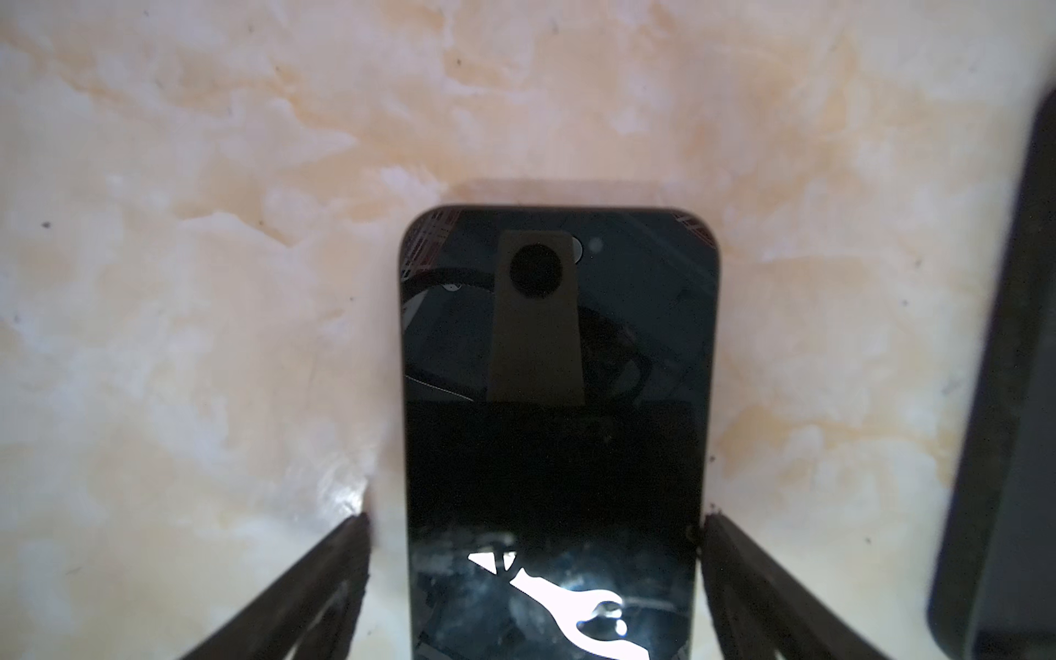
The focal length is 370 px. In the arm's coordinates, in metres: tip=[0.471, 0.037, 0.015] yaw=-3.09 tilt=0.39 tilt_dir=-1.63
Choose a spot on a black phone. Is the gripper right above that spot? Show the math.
Black phone: pixel (560, 342)
Going straight down, the gripper lands at: (532, 540)
Error right in the image ~ 0.006 m
Error up in the image ~ 0.048 m
Image right, in the arm's axes = (cos(yaw), sin(yaw)) = (cos(-3.09), sin(-3.09)) = (-0.999, -0.052)
Image up, in the arm's axes = (-sin(yaw), cos(yaw)) = (0.052, -0.999)
Move = error right * image right + error up * image up = 0.006 * (-0.999, -0.052) + 0.048 * (0.052, -0.999) = (-0.003, -0.048) m
Target = tip + move = (0.471, 0.037) + (-0.003, -0.048) = (0.468, -0.011) m
Length of the move = sqrt((-0.003)**2 + (-0.048)**2) = 0.048 m
Lined up (within 0.02 m)? 0.048 >= 0.02, so no
